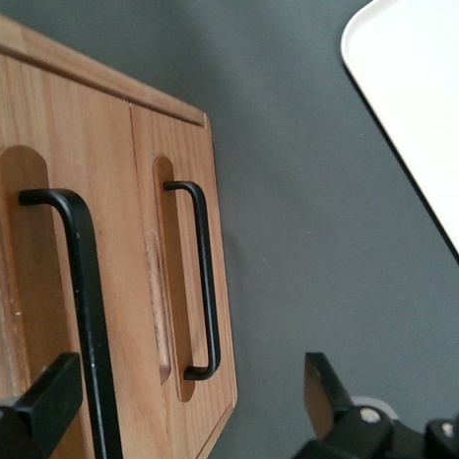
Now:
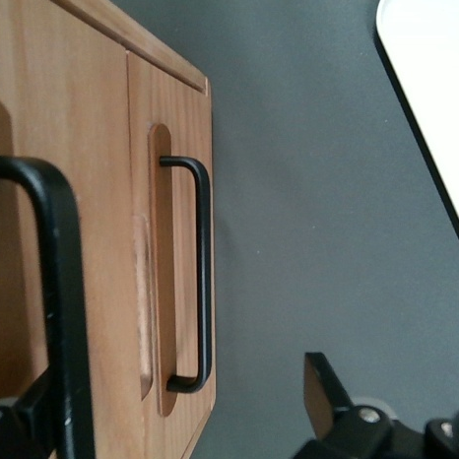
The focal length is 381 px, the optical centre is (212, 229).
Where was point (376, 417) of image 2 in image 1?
on the gripper
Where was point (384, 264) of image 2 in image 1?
[376, 261]
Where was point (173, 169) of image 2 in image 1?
[177, 192]
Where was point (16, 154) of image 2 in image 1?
[50, 187]
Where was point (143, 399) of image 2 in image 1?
[162, 384]
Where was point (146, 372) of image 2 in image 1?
[165, 363]
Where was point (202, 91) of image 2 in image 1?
[201, 124]
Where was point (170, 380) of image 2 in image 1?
[187, 370]
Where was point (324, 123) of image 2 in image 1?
[309, 142]
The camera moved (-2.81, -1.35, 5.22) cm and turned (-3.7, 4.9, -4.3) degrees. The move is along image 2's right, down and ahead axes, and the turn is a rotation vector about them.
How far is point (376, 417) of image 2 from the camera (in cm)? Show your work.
In image 1: it moves with the camera, so can't triangulate
Estimated depth ~ 9.4 cm
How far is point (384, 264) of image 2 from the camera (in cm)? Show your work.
In image 1: (376, 261)
Lens distortion: small
Corrected for the turn = (376, 261) rotated by (3.7, -4.9, 4.3) degrees = (336, 246)
Shift in x = 336 - 384 = -48 px
Pixels from centre = 336 - 212 = 124 px
Depth = (focal length * move right - pixels from centre * move ahead) / shift = (381 * (-2.81) - 124 * 5.22) / (-48) = (-1070.61 - 647.28) / (-48) = -1717.89 / (-48) = 35.8 cm
